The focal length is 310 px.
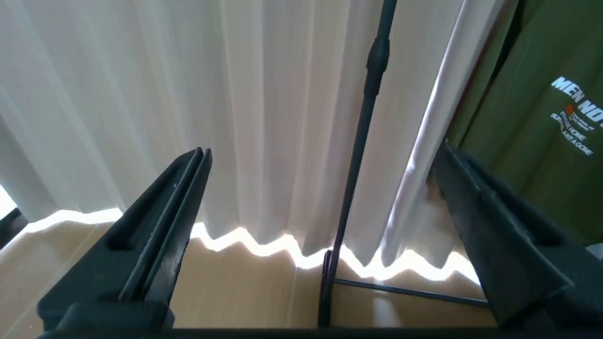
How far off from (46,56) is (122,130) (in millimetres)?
256

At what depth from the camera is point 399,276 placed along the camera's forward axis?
110.6 cm

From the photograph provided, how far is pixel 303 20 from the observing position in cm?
67.2

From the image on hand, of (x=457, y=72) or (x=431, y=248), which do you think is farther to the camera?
(x=431, y=248)

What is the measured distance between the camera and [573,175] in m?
0.513

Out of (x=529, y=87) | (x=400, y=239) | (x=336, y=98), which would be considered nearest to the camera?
(x=529, y=87)

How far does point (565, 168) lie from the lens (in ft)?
1.711

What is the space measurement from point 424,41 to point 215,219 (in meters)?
0.910

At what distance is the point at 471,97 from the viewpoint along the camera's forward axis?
661 mm

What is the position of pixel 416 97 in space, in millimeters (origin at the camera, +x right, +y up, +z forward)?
(275, 165, 705)

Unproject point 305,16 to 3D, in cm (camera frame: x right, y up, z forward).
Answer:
(1.9, 33.2, 66.8)

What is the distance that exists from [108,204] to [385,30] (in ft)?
3.971

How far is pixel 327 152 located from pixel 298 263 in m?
0.518

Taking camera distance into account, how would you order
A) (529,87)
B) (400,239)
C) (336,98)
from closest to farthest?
(529,87) < (336,98) < (400,239)

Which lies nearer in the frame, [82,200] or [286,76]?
[286,76]

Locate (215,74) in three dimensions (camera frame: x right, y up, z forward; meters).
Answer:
(-0.210, 0.243, 0.792)

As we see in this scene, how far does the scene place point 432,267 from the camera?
110.8 centimetres

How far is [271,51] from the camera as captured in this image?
0.689 m

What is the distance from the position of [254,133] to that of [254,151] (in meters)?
0.065

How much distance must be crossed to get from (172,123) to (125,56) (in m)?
0.205

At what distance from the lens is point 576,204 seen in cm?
51.5

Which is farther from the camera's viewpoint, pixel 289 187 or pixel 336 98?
pixel 289 187

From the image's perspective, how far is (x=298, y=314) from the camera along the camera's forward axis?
3.348 ft
